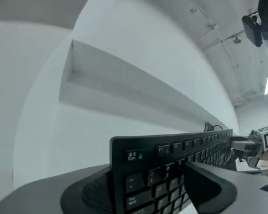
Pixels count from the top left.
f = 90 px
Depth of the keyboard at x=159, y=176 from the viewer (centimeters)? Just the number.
8.1

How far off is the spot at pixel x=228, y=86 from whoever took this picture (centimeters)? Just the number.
212.4

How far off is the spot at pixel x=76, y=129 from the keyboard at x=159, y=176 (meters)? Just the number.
0.336

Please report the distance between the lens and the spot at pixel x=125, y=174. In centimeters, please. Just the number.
7.2

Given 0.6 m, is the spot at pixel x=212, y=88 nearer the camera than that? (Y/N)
N

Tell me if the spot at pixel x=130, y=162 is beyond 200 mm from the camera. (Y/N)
N

